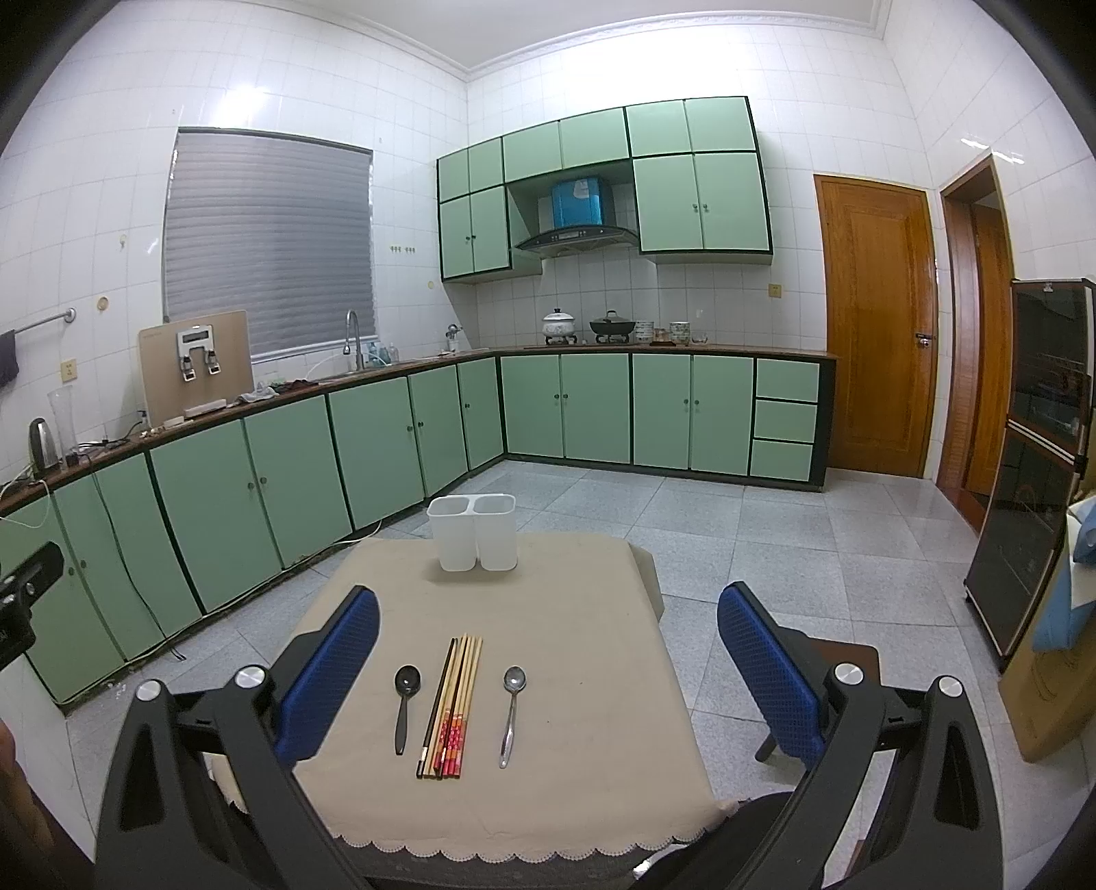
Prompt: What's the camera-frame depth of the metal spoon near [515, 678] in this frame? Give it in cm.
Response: about 49.4 cm

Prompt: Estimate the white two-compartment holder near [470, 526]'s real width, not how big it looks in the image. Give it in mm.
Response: about 147 mm

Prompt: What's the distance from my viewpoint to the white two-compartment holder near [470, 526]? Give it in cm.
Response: about 70.9 cm

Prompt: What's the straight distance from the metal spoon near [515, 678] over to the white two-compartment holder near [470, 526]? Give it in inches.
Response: about 11.4 in

